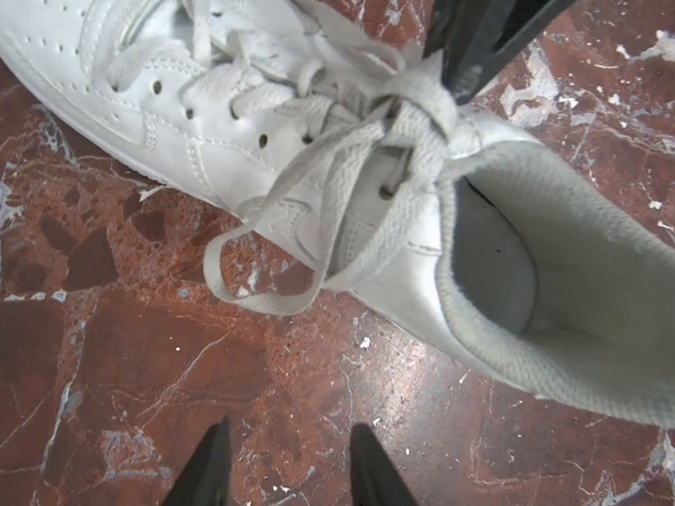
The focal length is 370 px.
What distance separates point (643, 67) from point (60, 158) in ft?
1.121

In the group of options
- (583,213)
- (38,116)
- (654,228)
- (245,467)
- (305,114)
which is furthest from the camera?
(654,228)

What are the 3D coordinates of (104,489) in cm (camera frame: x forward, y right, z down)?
(18.2, -11.9, 11.2)

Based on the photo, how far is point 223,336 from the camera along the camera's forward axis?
0.193 m

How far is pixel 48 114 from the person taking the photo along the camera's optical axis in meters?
0.161

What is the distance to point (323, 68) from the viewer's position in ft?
0.376

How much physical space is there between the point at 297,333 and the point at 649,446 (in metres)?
0.243

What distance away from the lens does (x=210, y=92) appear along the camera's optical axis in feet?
0.359

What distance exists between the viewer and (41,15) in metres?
0.112

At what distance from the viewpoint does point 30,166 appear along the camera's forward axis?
6.32 inches

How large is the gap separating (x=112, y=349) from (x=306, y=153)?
0.478 feet

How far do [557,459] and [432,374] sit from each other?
10.0cm

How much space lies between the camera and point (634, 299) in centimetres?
13.4

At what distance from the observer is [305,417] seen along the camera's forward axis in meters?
0.209

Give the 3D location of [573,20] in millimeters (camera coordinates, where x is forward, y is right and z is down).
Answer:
(238, 139, -131)

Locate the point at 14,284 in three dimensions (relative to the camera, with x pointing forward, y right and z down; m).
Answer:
(0.163, -0.156, 0.014)

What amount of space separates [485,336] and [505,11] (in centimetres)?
8.3

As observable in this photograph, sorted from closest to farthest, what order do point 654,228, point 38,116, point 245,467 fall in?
point 38,116 → point 245,467 → point 654,228

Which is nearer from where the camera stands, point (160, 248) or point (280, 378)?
point (160, 248)

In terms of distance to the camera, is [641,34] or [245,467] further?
[641,34]

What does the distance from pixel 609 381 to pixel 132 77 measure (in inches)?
6.74

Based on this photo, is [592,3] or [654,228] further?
[654,228]

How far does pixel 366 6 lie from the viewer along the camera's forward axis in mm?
202
